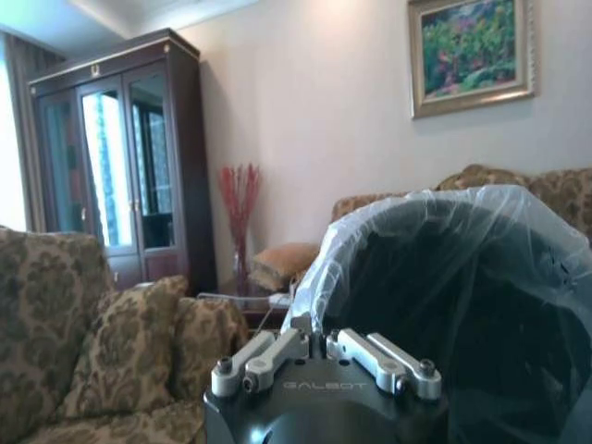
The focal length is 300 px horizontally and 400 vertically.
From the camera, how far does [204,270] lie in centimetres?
269.2

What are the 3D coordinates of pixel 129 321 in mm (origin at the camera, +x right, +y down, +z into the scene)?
(-677, 294, 1199)

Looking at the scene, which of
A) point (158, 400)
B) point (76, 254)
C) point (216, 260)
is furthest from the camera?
point (216, 260)

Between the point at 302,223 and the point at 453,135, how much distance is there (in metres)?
1.303

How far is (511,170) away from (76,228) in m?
3.663

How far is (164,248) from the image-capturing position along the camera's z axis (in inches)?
99.43

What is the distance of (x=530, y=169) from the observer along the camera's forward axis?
85.07 inches

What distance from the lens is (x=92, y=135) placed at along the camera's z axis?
2.709 metres

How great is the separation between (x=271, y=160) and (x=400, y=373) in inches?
102.91

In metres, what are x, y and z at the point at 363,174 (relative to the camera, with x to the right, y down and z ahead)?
(0.536, -0.307, 2.481)

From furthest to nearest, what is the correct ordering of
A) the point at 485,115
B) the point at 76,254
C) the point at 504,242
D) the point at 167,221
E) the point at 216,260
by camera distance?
1. the point at 216,260
2. the point at 167,221
3. the point at 485,115
4. the point at 76,254
5. the point at 504,242

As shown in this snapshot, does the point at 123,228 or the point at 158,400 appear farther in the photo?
the point at 123,228

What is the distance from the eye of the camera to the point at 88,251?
1.427m

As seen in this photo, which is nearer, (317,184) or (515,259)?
(515,259)

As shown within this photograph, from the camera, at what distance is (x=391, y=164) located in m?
2.420

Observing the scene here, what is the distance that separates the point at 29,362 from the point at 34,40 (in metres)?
2.784

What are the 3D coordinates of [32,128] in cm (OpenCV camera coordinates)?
(-251.2, -67.8, 284.3)

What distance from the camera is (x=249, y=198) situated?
265.3 centimetres

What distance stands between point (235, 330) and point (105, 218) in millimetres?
2077

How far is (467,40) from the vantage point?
2.225 metres

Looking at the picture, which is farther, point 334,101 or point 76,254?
point 334,101

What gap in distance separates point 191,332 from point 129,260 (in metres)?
1.756

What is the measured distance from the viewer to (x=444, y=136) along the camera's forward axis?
231.2 centimetres
